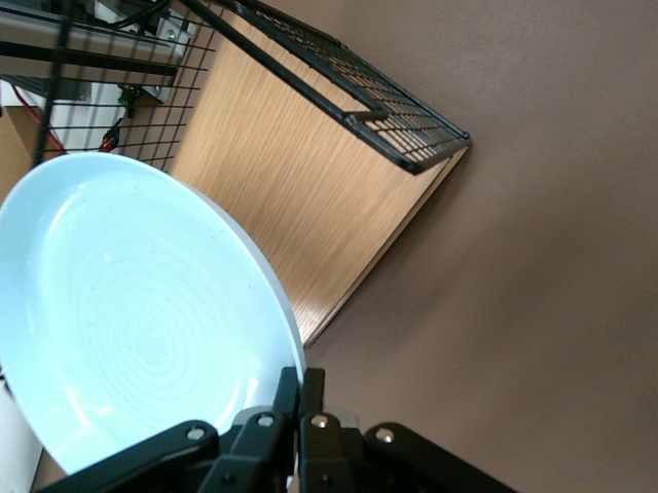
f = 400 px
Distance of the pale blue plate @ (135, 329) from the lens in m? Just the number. 0.196
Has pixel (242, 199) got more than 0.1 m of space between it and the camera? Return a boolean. True
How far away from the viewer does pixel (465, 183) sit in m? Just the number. 0.366
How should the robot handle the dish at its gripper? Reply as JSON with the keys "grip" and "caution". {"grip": "hold it firmly by the rim", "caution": "move slowly and keep it clear of the wire rack"}
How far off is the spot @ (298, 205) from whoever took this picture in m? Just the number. 0.254
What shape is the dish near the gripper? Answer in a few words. Round, with a raised rim
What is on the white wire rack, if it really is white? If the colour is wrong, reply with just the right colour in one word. Black
